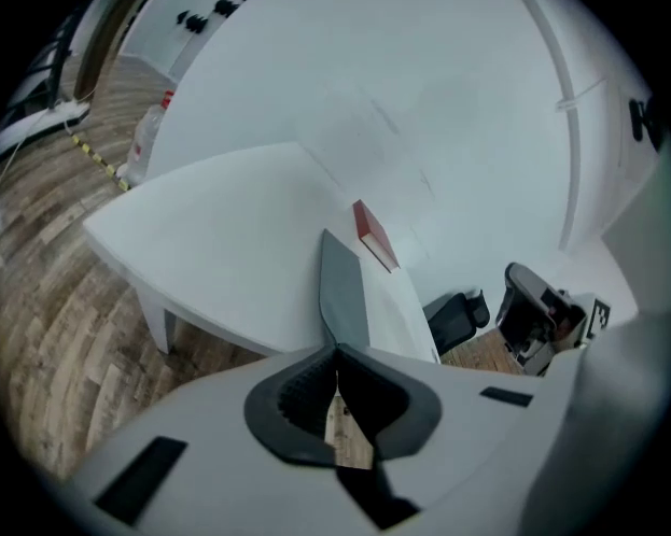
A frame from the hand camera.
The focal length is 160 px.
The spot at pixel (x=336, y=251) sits 27 cm from the camera.
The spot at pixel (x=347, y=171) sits 54 cm from the camera.
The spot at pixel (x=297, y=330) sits 14 cm from the camera.
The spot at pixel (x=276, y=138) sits 45 cm from the camera.
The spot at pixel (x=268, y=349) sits 11 cm from the camera.
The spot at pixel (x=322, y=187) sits 40 cm from the camera.
